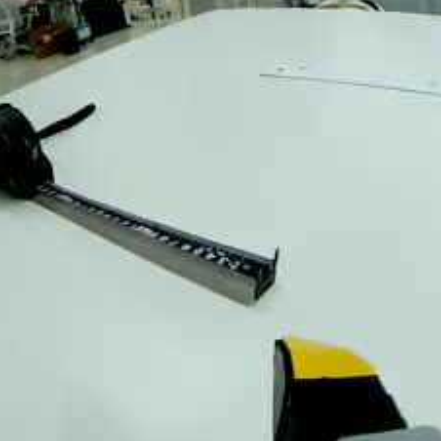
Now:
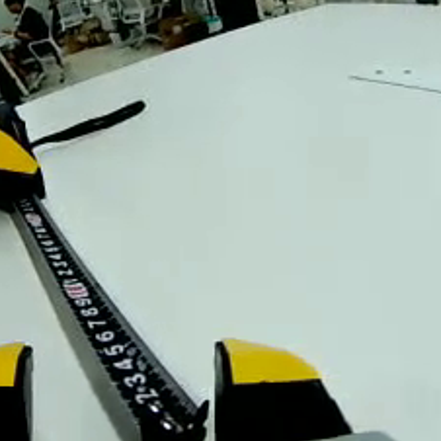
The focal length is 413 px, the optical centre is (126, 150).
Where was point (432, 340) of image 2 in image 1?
[368, 214]
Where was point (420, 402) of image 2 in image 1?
[375, 241]
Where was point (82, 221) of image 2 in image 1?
[102, 193]
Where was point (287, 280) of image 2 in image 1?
[271, 200]
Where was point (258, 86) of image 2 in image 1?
[184, 86]
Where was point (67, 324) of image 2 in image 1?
[141, 254]
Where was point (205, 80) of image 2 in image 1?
[134, 84]
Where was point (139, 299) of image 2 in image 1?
[182, 228]
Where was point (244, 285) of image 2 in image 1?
[246, 208]
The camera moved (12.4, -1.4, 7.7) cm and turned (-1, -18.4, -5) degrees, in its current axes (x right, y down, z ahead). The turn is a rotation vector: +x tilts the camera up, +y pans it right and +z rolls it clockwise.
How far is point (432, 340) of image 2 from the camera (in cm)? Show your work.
Match in image 1: (368, 214)
Lens distortion: too large to triangulate
Depth ≈ 11.8 cm
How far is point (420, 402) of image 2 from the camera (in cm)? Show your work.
Match in image 1: (375, 241)
Lens distortion: too large to triangulate
Depth ≈ 9.7 cm
